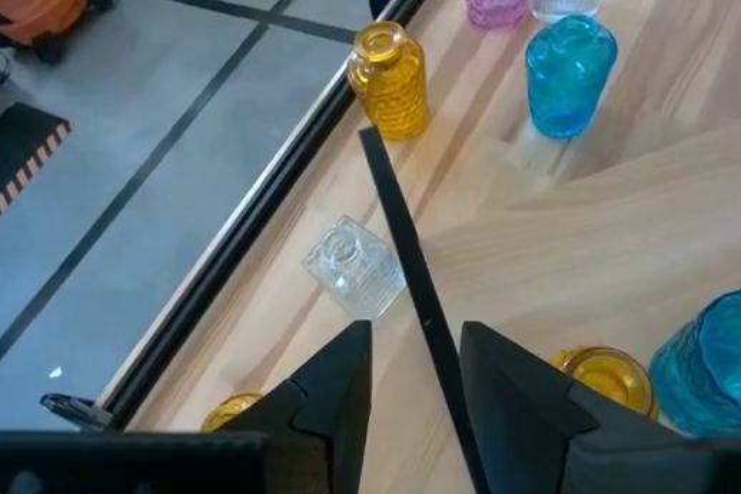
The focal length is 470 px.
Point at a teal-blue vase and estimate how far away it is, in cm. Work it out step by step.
Location: (572, 50)
Endpoints: (527, 60), (603, 89)
Size in pixels = √((603 - 527)² + (89 - 60)²) = 81 px
Physical size ≈ 6.8 cm
Distance = focal length × physical size / size in pixels = 470 × 6.8 / 81 = 39.5 cm
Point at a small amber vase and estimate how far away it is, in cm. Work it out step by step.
Location: (385, 70)
Endpoints: (351, 83), (425, 78)
Size in pixels = √((425 - 351)² + (83 - 78)²) = 74 px
Physical size ≈ 6.8 cm
Distance = focal length × physical size / size in pixels = 470 × 6.8 / 74 = 43.2 cm
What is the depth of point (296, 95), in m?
1.781
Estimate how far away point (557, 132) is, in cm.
42.3
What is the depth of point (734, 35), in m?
0.433
